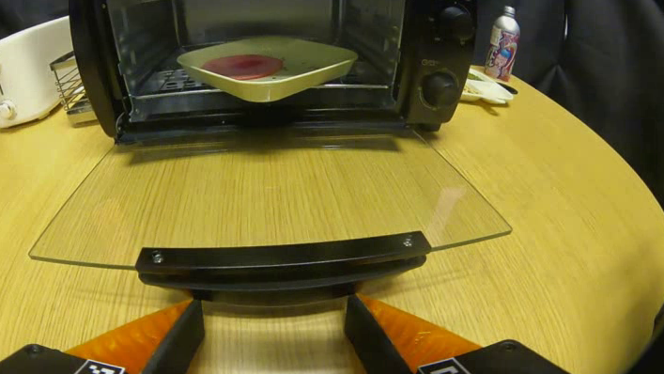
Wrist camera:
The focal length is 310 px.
Is point (362, 258) more in the foreground than point (456, 95)?
[A] No
[B] Yes
=> [B]
What's the distance from my viewpoint to point (475, 280)?
[A] 7.4 cm
[B] 16.1 cm
[C] 1.5 cm
[D] 3.4 cm
=> [B]
Which lies at a shorter distance from the camera: point (87, 22) or point (83, 105)?
[A] point (87, 22)
[B] point (83, 105)
=> [A]
